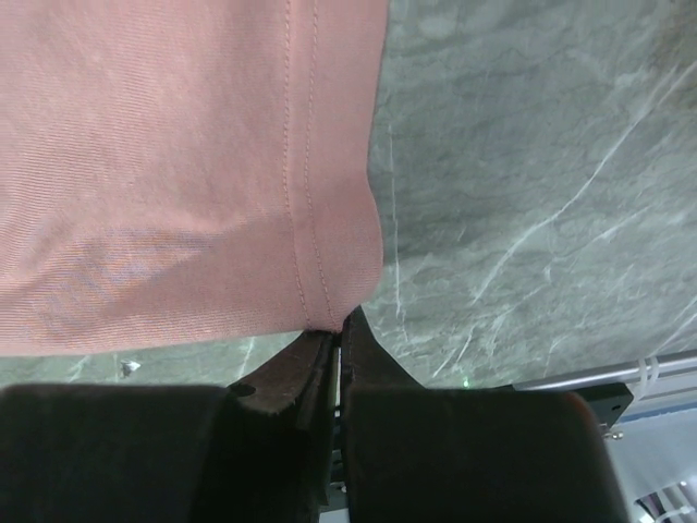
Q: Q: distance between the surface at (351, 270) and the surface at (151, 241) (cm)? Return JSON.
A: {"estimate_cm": 6.5}
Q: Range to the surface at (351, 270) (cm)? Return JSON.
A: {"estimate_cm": 14.8}
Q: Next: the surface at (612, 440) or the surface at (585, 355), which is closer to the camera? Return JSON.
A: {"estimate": "surface at (585, 355)"}
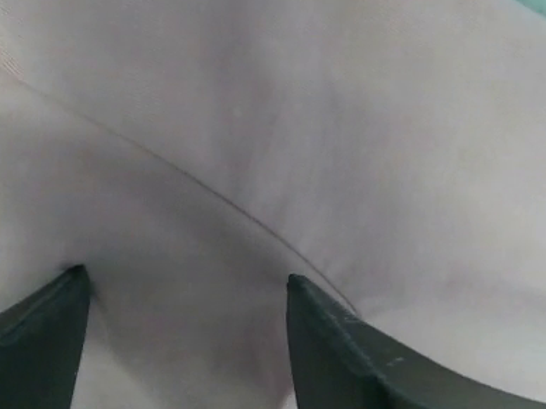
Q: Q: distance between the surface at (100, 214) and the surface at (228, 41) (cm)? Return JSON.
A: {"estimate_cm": 5.5}
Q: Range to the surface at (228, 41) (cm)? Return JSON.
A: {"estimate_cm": 13.3}
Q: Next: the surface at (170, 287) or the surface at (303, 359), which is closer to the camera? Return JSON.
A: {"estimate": "surface at (303, 359)"}
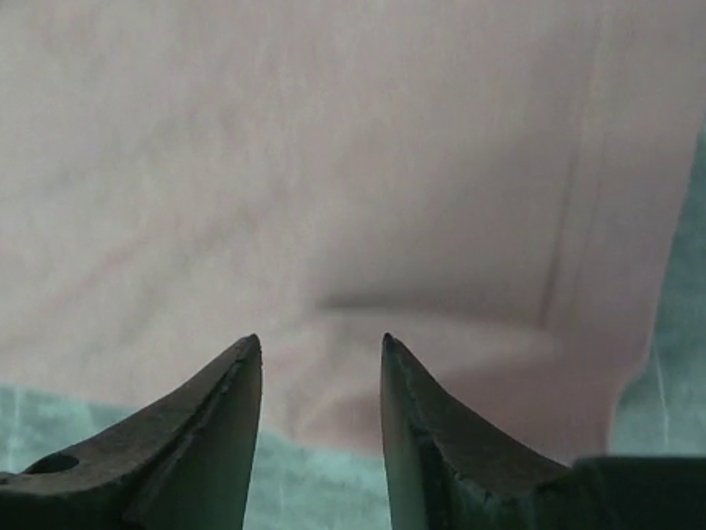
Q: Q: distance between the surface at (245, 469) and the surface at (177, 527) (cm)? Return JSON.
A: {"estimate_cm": 5.0}
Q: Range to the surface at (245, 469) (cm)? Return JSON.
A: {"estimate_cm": 12.8}
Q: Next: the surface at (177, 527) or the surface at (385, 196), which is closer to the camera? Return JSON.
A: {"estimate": "surface at (177, 527)"}
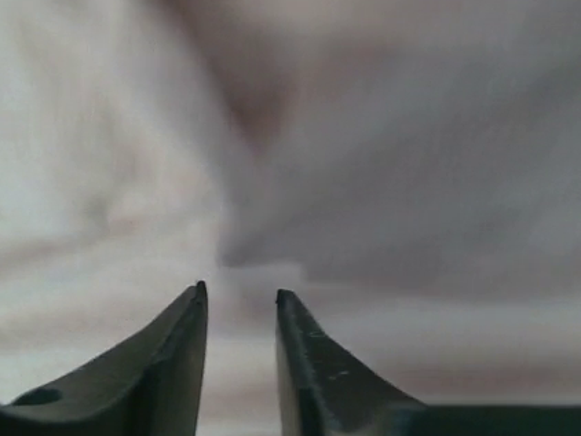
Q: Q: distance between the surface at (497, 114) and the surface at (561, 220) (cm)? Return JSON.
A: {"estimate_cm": 3.7}
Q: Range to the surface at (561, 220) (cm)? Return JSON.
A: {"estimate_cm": 14.6}
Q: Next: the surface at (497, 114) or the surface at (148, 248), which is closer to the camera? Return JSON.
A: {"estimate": "surface at (497, 114)"}
